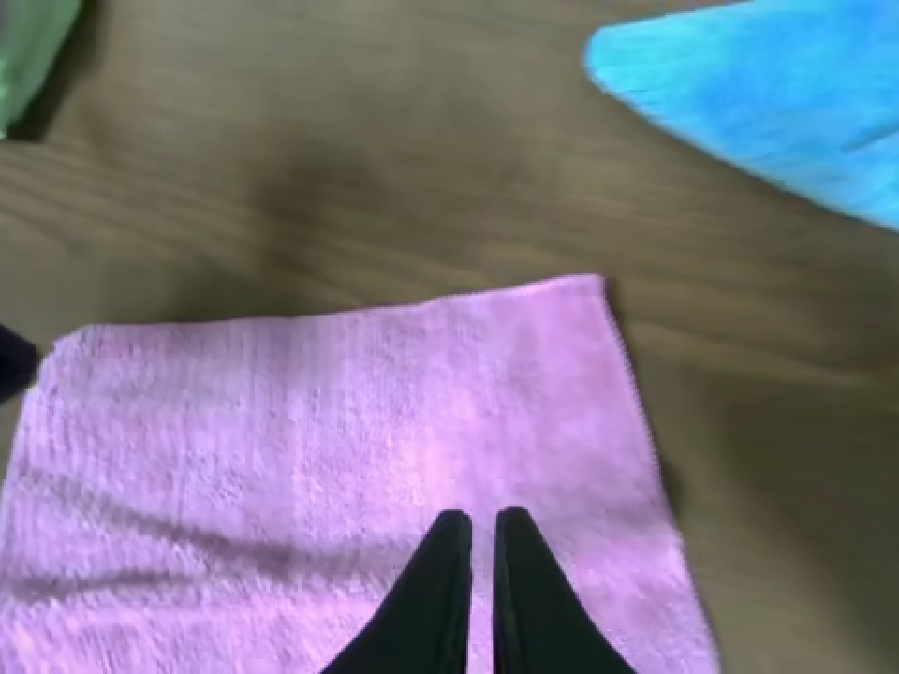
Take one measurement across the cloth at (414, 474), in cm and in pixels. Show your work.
Actual span ≈ 31.0 cm
Edge pixels: (8, 474), (658, 474)
Apparent span = 658 - 8 = 650 px
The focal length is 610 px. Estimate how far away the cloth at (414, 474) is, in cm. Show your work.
Depth = focal length · actual span / apparent span = 610 · 31.0 / 650 = 29.1 cm
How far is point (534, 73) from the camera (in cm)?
36.4
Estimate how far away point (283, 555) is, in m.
0.272
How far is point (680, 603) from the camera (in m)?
0.256
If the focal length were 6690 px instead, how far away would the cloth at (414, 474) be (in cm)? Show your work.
Depth = focal length · actual span / apparent span = 6690 · 31.0 / 650 = 319.1 cm
